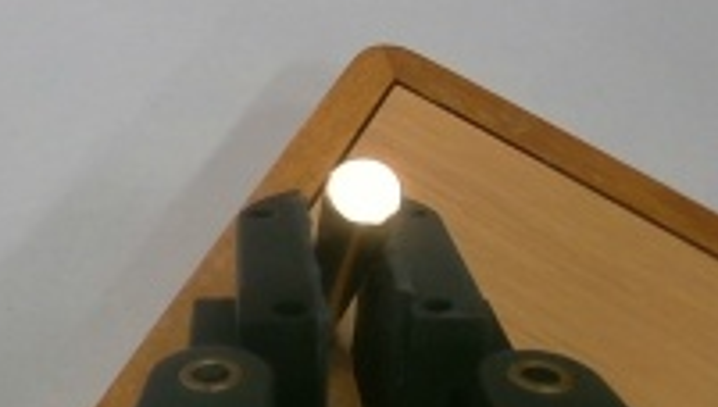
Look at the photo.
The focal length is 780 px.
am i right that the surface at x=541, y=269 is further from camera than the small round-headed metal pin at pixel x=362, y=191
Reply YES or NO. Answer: YES
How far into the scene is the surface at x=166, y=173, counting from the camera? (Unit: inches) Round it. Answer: 6 inches
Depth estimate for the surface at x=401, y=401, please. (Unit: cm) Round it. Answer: 8 centimetres
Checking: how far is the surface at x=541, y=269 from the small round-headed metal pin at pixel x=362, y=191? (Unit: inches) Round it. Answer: 2 inches
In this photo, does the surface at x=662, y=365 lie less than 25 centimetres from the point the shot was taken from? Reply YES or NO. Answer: YES
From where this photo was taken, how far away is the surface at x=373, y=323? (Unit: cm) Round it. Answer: 9 centimetres
